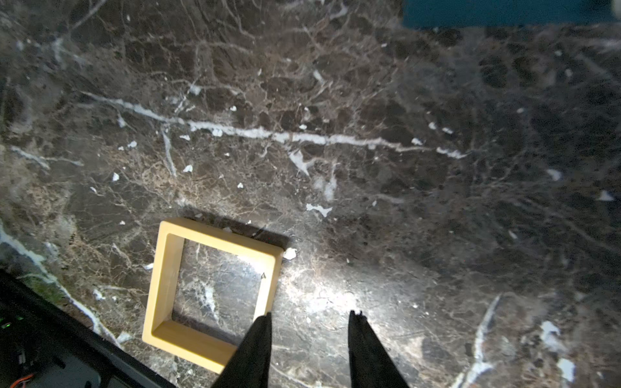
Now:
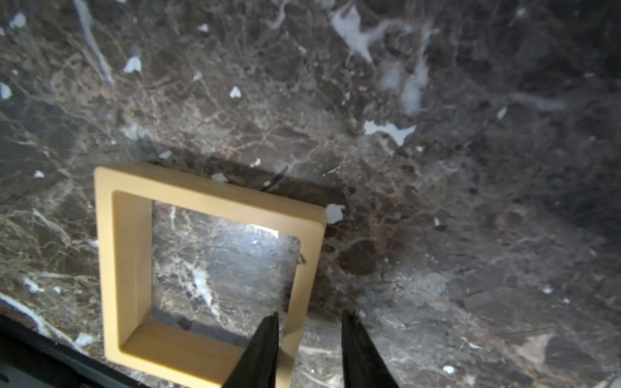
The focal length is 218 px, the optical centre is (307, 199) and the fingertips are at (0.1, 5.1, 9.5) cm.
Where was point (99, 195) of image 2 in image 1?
[159, 235]
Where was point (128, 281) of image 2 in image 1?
[164, 290]
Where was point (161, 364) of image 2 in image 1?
[178, 348]
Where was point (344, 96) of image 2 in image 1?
[295, 190]
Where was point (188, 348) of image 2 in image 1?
[197, 339]
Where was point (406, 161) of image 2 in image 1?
[329, 225]
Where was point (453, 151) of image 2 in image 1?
[352, 221]
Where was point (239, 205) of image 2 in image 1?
[238, 246]
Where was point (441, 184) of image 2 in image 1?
[348, 238]
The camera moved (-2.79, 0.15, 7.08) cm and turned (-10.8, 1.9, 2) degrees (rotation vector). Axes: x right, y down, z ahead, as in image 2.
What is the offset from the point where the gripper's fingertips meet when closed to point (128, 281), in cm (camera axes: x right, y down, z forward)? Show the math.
Same point in image 1: (164, 290)
Lens distortion: small
Without the rotation = (164, 290) rotated by (10.8, -1.9, -2) degrees = (165, 251)
Disparity in x = 165 − 128 = 37 px
Pixels from centre = 165 − 307 = -142 px
Depth = (focal length × move right − pixels from centre × move ahead) ÷ disparity = (218 × (-2.79) − (-142) × 7.08) ÷ 37 = (-608.22 − (-1005.36)) ÷ 37 = 397.14 ÷ 37 = 10.7 cm
Right of the camera ≈ -8.7 cm
Down from the camera ≈ 3.7 cm
Offset = (right, down, depth) − fingertips = (-8.7, 3.7, 10.7) − (0.1, 5.1, 9.5) = (-8.8, -1.4, 1.2) cm
Is that point where the fingertips would close? no
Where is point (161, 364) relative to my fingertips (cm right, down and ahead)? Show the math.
Same point in image 1: (178, 348)
Lens distortion: small
Without the rotation = (178, 348) rotated by (10.8, -1.9, -2) degrees = (186, 300)
Disparity in y = 300 − 364 = -64 px
Pixels from centre = 300 − 199 = 101 px
Depth = (focal length × move down − pixels from centre × move ahead) ÷ disparity = (218 × 0.15 − 101 × 7.08) ÷ (-64) = (32.7 − 715.08) ÷ (-64) = -682.38 ÷ (-64) = 10.7 cm
Right of the camera ≈ -7.2 cm
Down from the camera ≈ 7.6 cm
Offset = (right, down, depth) − fingertips = (-7.2, 7.6, 10.7) − (0.1, 5.1, 9.5) = (-7.3, 2.5, 1.2) cm
Is that point where the fingertips would close? no
